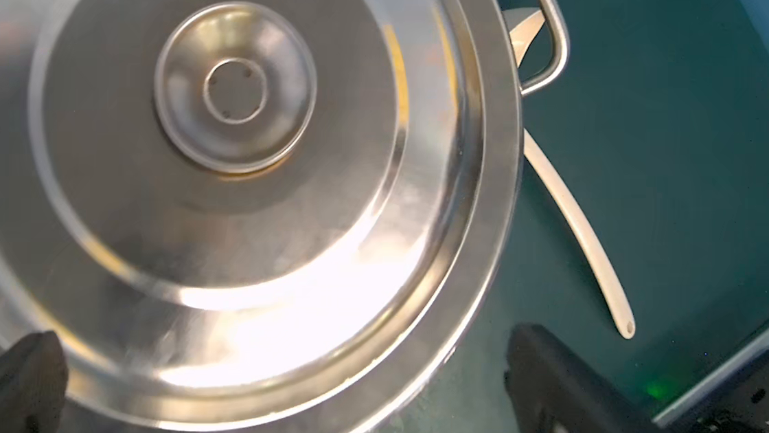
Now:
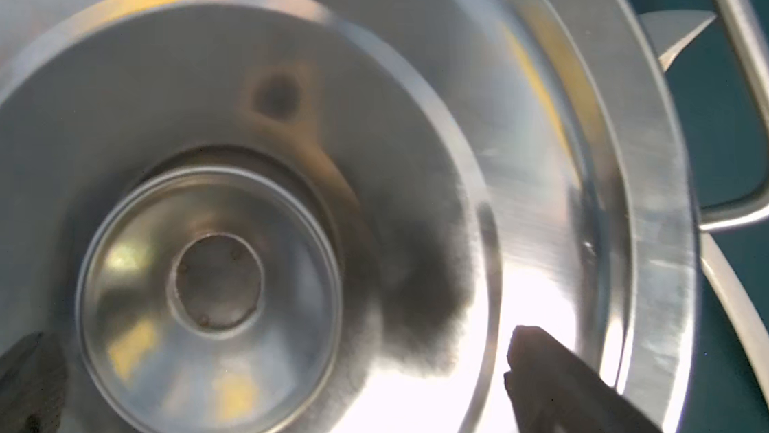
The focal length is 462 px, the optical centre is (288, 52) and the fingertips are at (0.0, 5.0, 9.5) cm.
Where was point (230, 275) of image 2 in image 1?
[243, 87]
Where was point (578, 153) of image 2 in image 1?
[448, 30]
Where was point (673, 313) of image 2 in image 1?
[509, 132]
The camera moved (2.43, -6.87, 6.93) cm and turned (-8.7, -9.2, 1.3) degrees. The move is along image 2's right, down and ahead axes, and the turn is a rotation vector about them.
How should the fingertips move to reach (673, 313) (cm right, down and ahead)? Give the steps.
In image 1: (509, 132)
Lens distortion: small
Corrected for the turn = (509, 132) rotated by (8.7, 9.2, -1.3) degrees = (606, 59)
Shift in y = 59 − 313 = -254 px
Pixels from centre = 59 − 52 = 7 px
Depth = (focal length × move down − pixels from centre × move ahead) / shift = (462 × (-6.87) − 7 × 6.93) / (-254) = (-3173.94 − 48.51) / (-254) = -3222.45 / (-254) = 12.7 cm
Right of the camera ≈ 10.6 cm
Down from the camera ≈ 6.7 cm
From the fingertips = (right, down, depth) − fingertips = (10.6, 6.7, 12.7) − (0.0, 5.0, 9.5) = (10.6, 1.7, 3.2) cm
Between the fingers? no
